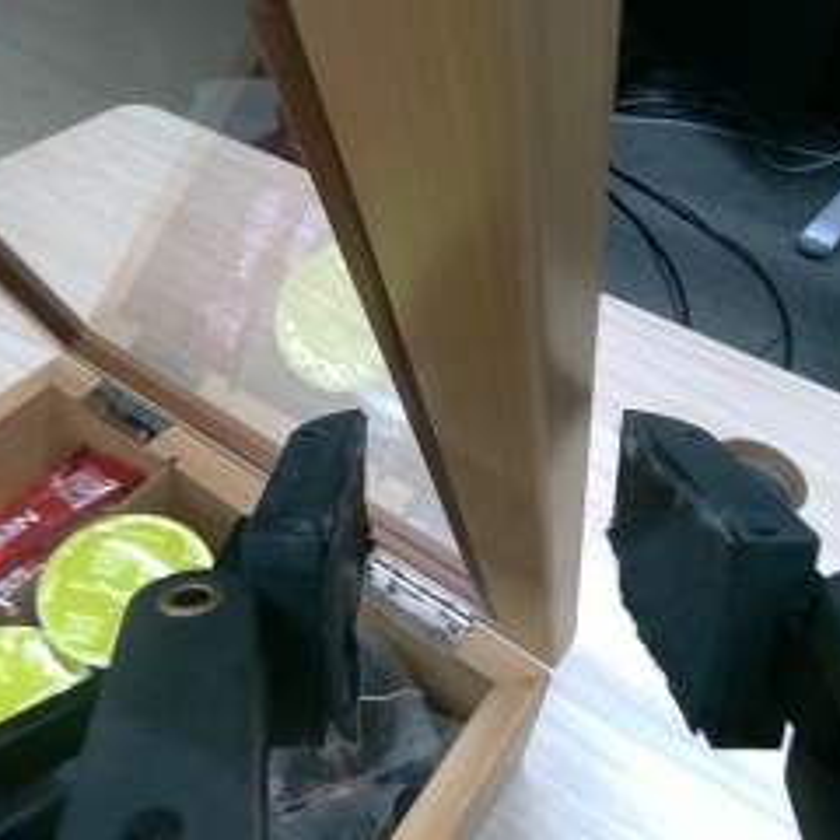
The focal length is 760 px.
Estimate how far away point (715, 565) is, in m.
0.07
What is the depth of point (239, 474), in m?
0.27
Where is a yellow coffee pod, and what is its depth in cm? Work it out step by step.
Location: (131, 551)
Endpoints: (49, 637), (172, 522)
Apparent size = √((172 - 49)² + (637 - 522)²) = 168 px
True size ≈ 5.0 cm
Distance = focal length · true size / apparent size = 760 · 5.0 / 168 = 22.6 cm
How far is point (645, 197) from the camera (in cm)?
168.8
